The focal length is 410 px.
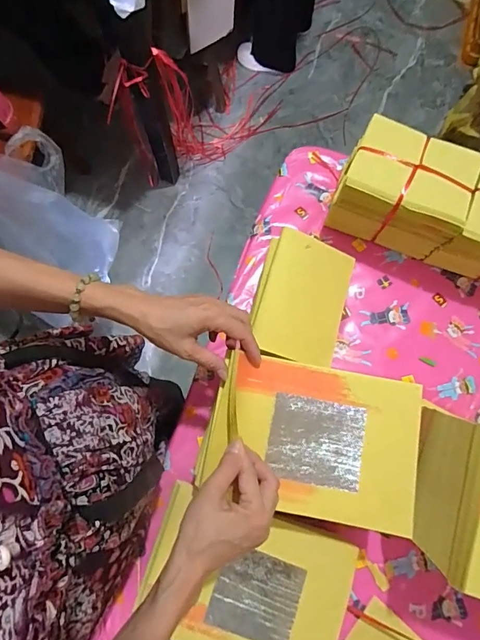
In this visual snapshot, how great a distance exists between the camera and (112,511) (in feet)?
1.232

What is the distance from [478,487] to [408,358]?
0.236m

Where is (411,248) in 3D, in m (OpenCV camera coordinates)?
(0.266, -0.111, 0.633)

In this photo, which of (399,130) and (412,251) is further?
(412,251)

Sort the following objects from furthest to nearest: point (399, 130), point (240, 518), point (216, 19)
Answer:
1. point (216, 19)
2. point (399, 130)
3. point (240, 518)

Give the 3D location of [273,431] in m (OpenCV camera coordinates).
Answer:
(0.038, 0.126, 0.469)

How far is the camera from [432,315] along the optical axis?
63.8 cm

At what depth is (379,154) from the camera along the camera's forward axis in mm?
546

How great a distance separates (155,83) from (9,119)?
1.347ft

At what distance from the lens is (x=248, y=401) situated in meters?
0.462

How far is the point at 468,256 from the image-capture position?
58.4cm

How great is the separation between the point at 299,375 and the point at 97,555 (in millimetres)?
269

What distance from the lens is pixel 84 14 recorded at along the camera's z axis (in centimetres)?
142.0

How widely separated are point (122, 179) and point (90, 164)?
0.117 meters

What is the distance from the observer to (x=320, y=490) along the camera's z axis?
45.9 cm

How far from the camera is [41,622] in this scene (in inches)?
10.07

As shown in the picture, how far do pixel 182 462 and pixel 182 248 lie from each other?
0.990 metres

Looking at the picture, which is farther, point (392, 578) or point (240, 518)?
point (392, 578)

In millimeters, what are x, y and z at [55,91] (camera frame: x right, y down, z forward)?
(-538, -669, 1169)

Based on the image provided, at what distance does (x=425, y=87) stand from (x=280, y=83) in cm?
56.2

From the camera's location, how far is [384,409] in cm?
47.7

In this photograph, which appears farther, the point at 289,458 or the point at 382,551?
the point at 382,551

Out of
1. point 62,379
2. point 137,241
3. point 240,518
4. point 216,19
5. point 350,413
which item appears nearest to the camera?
point 240,518
